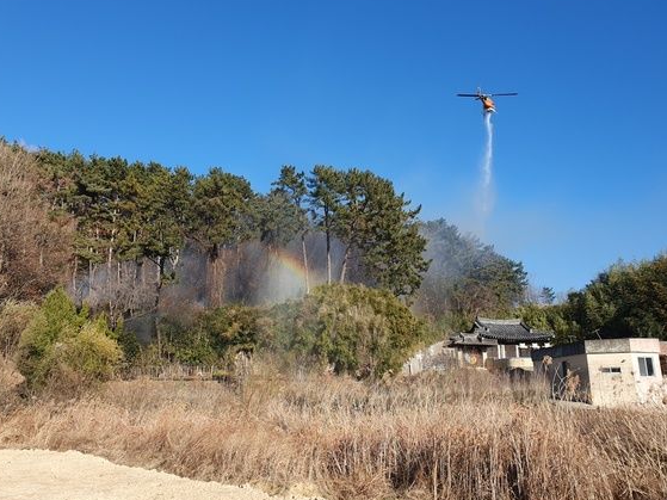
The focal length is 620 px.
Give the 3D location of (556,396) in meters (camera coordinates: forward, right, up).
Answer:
(10.42, 3.75, -2.47)

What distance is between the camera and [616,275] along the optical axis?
47334 millimetres

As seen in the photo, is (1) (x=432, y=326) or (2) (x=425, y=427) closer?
(2) (x=425, y=427)

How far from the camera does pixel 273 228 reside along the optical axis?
4959 centimetres

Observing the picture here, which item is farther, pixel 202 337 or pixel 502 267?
pixel 502 267

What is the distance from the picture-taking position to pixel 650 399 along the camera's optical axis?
24.7ft

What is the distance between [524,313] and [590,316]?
1213 centimetres

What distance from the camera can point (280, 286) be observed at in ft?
170

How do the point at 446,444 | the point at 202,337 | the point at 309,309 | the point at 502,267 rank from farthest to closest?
the point at 502,267
the point at 202,337
the point at 309,309
the point at 446,444

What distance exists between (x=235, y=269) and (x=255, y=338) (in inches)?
899

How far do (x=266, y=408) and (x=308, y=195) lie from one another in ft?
124

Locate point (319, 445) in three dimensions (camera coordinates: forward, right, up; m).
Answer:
(8.69, -0.20, -2.73)

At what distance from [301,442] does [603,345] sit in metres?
24.4

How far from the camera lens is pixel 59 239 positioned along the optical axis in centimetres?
3265

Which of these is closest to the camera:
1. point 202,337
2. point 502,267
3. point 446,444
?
point 446,444

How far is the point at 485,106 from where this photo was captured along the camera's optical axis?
16.9m

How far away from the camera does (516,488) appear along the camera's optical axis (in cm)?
672

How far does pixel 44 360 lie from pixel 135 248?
2486 cm

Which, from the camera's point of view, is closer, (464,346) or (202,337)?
(202,337)

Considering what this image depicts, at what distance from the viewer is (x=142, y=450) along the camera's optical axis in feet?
33.8

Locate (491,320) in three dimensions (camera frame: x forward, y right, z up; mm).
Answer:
(52601, 13374, -5978)

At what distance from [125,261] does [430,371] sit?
24209 millimetres

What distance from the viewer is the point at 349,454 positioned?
8189 millimetres
